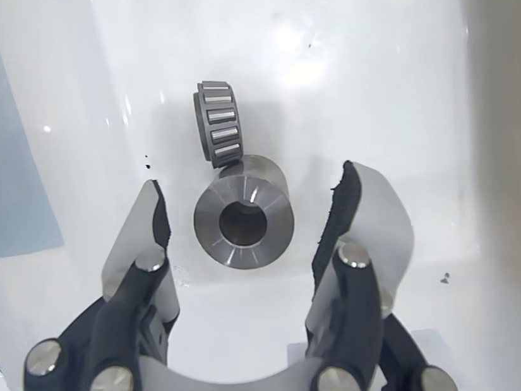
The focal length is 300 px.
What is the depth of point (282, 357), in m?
0.182
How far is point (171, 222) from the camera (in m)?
0.168
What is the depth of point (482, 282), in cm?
15.6
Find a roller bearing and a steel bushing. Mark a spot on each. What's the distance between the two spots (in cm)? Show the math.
Roller bearing: pixel (218, 131), depth ~ 11.7 cm
Steel bushing: pixel (243, 222), depth ~ 11.7 cm
Gap in the image plane ~ 3.7 cm
Depth gap = 11.7 - 11.7 = 0.0 cm
Straight-line distance = sqrt(gap in the image plane**2 + depth gap**2) = sqrt(3.7**2 + 0.0**2) = 3.7 cm
